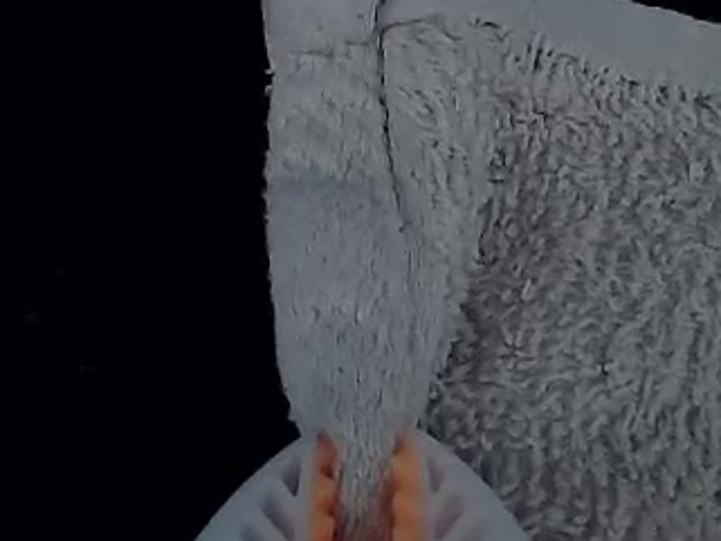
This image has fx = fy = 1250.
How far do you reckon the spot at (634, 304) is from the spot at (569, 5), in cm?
3.4 cm
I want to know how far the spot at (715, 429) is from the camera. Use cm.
12.7 cm
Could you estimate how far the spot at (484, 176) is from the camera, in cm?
13.1 cm
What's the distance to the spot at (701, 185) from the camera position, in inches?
5.2 in
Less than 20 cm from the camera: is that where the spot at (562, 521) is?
yep
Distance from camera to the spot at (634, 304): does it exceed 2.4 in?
yep
